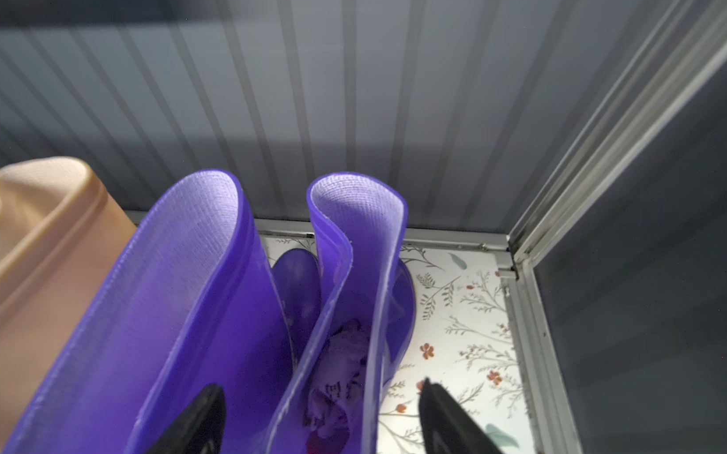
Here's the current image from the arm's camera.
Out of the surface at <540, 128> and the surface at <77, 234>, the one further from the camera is the surface at <540, 128>.
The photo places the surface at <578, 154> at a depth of 35.4 centimeters.
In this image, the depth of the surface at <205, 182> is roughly 14.6 centimeters.
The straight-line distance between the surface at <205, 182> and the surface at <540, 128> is 33.8 centimeters.
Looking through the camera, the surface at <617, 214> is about 33.1 centimeters away.
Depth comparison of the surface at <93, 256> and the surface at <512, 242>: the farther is the surface at <512, 242>.
